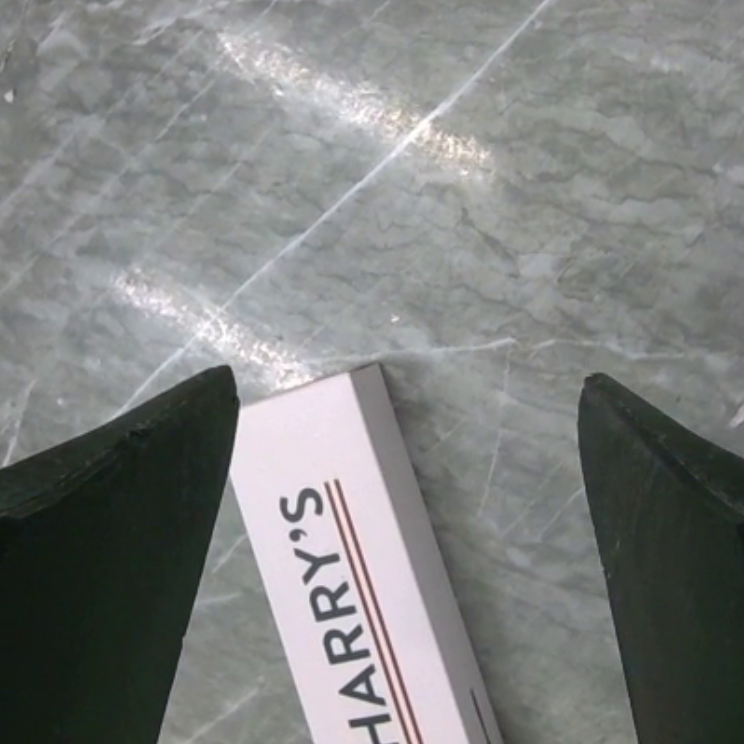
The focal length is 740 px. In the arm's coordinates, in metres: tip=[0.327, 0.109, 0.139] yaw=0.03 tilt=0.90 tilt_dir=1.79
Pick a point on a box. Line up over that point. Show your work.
Box: at (366, 610)
Where the gripper would land: (499, 349)
Error right in the picture ≈ -0.042 m
Error up in the picture ≈ -0.089 m
Picture right, in the arm's axes = (cos(yaw), sin(yaw)) = (cos(0.03), sin(0.03)) = (1.000, 0.030)
Picture up, in the arm's axes = (-sin(yaw), cos(yaw)) = (-0.030, 1.000)
Move = error right · picture right + error up · picture up = -0.042 · (1.000, 0.030) + (-0.089) · (-0.030, 1.000) = (-0.039, -0.090) m
New position = tip + move = (0.327, 0.109) + (-0.039, -0.090) = (0.288, 0.019) m
Distance to move = √((-0.039)² + (-0.090)²) = 0.098 m
Lined up before the move (within 0.02 m)? 0.098 ≥ 0.02, so no
